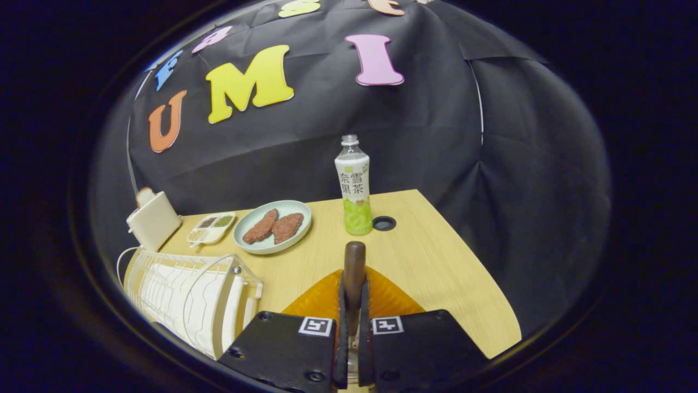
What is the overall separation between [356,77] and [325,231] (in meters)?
0.532

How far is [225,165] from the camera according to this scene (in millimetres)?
498

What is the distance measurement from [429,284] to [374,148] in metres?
0.478

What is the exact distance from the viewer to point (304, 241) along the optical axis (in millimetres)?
357

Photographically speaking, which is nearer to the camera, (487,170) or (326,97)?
(326,97)

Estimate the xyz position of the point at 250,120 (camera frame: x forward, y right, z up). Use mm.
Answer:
(443, -341, 307)

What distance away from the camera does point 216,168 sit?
0.494 metres

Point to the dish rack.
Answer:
[191, 295]

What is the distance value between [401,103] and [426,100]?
103mm

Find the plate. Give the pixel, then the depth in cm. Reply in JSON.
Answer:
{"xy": [265, 218], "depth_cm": 40.5}

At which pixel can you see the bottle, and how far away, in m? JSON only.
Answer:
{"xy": [354, 185], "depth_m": 0.294}

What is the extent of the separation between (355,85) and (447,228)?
53.3 centimetres

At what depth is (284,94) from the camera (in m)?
0.422

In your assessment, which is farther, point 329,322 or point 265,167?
point 265,167

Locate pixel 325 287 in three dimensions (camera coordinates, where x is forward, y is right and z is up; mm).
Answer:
(110, -20, -70)

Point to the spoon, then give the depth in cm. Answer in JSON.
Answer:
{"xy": [354, 268], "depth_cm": 11.1}

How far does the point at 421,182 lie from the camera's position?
626 mm

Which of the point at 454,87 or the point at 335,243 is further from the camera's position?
the point at 454,87

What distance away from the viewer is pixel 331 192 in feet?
1.997

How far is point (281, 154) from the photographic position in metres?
0.520

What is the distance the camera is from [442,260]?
26.3 cm
